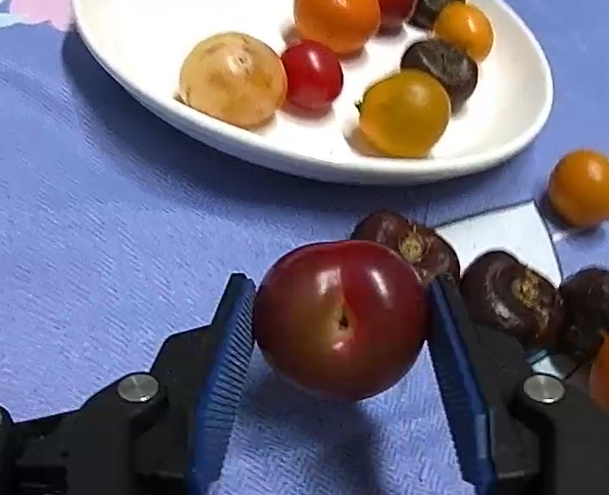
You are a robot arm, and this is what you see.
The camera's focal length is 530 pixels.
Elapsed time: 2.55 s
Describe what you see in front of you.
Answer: A shiny dark-red round fruit is held between two gripper fingers above a blue cloth. Behind it is a white dish with small round produce in red, orange, yellow and dark brown. More orange and dark brown round items lie on the cloth to the right.
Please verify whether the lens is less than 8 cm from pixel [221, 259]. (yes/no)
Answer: no
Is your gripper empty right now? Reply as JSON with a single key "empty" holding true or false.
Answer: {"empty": false}
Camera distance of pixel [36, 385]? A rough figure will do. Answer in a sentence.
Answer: The estimated depth of pixel [36, 385] from the camera is 14 cm.
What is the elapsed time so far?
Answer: 2.55 s
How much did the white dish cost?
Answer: Can't tell from the photo.
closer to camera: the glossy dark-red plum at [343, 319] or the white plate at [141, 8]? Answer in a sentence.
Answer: Of the glossy dark-red plum at [343, 319] and the white plate at [141, 8], the shallower in depth is the glossy dark-red plum.
